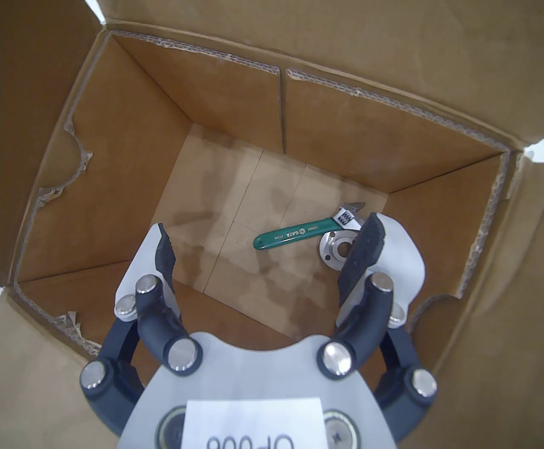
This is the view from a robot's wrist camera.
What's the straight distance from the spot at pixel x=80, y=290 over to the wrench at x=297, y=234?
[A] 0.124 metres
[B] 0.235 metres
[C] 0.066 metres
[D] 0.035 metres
B
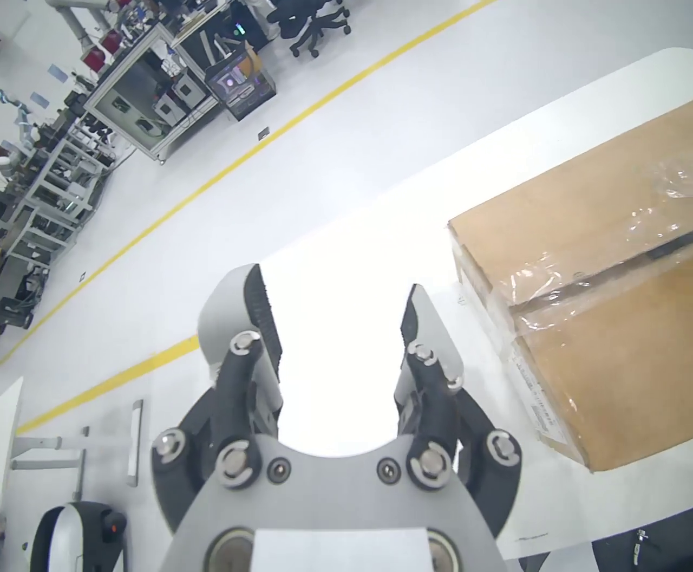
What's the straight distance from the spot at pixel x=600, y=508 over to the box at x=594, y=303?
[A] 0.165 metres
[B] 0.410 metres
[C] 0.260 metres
C
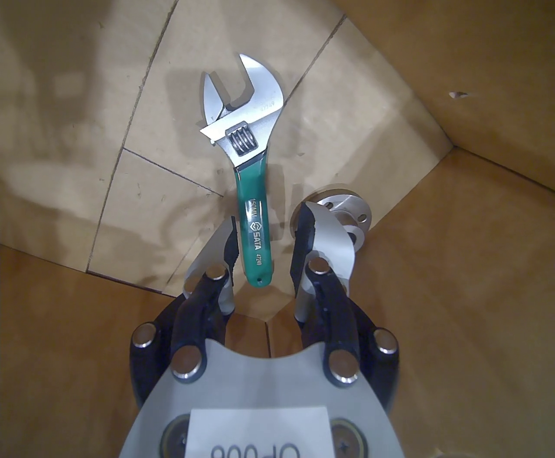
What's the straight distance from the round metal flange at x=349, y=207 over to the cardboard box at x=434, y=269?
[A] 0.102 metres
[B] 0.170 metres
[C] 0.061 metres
C
